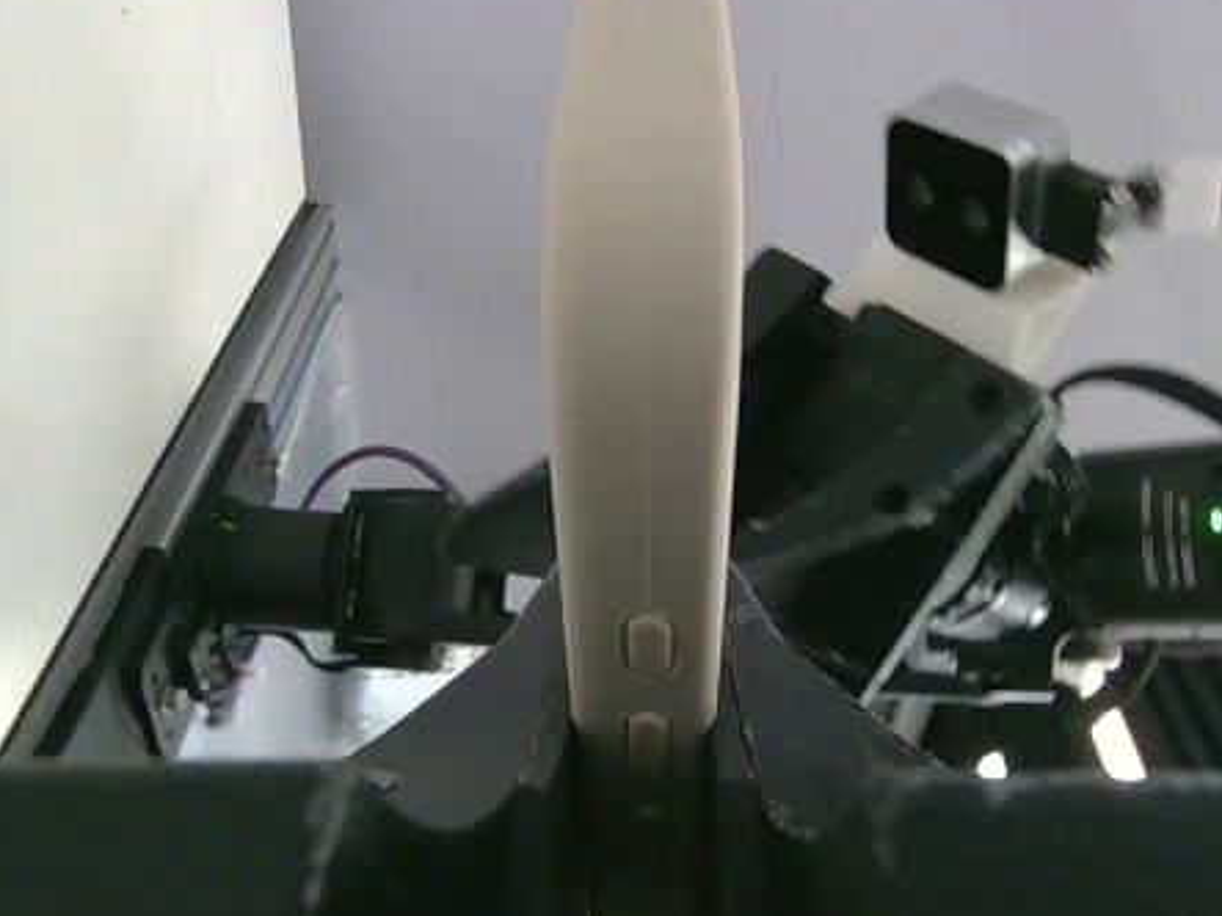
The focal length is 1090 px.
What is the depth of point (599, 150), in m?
0.066
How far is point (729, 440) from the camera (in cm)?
7.4
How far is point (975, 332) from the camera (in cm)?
28.1
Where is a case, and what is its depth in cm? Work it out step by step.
Pixel: (649, 315)
Edge pixels: (553, 489), (732, 489)
Apparent size = 732 - 553 = 179 px
Real size ~ 1.2 cm
Depth = focal length * real size / apparent size = 1090 * 1.2 / 179 = 7.3 cm
